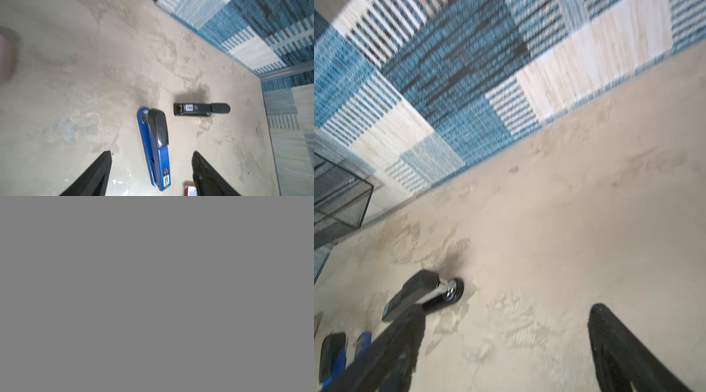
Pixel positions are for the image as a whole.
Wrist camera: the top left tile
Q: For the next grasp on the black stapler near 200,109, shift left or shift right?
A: Confirmed: right.
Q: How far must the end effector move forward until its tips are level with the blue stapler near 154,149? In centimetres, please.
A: About 7.7 cm along the axis.
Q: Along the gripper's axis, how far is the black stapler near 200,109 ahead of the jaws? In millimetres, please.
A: Looks like 170 mm.
